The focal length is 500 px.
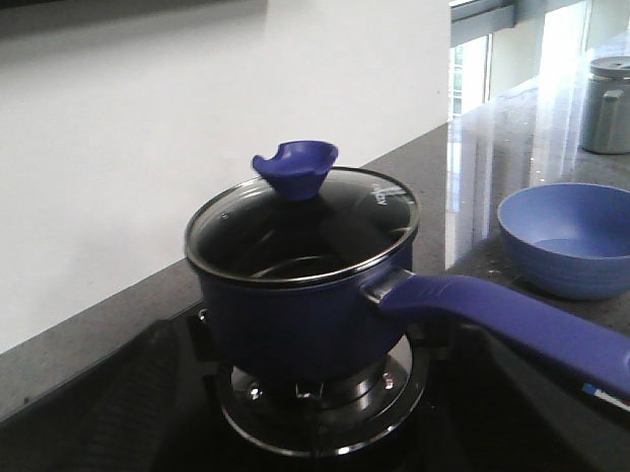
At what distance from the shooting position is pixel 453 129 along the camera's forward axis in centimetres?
89.1

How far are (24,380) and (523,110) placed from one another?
88.1 centimetres

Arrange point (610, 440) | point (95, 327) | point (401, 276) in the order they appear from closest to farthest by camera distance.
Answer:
point (610, 440) < point (401, 276) < point (95, 327)

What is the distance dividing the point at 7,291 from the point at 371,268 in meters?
0.382

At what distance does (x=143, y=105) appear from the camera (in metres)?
0.525

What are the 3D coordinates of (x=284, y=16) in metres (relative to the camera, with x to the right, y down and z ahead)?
(-0.038, -0.271, 0.609)

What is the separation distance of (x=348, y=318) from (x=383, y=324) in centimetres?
2.7

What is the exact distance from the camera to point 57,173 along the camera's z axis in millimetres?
488

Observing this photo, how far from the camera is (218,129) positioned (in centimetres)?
59.3

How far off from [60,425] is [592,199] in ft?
1.837

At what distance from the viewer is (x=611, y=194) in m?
0.512

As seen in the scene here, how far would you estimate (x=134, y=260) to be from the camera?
57.5 cm

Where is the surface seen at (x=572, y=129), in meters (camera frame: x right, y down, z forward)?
(0.426, -0.177, 0.826)

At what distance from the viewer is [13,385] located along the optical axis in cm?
46.8

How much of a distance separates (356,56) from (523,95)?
0.472m

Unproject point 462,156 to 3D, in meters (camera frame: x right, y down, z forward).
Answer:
(0.231, -0.125, 0.781)

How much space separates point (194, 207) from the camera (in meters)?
0.606

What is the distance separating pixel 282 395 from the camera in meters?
0.396

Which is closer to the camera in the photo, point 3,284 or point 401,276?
point 401,276

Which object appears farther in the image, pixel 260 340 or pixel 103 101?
pixel 103 101

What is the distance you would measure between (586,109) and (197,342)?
0.637 m

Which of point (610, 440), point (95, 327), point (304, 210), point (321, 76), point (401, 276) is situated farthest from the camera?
point (321, 76)

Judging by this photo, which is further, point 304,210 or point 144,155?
point 144,155
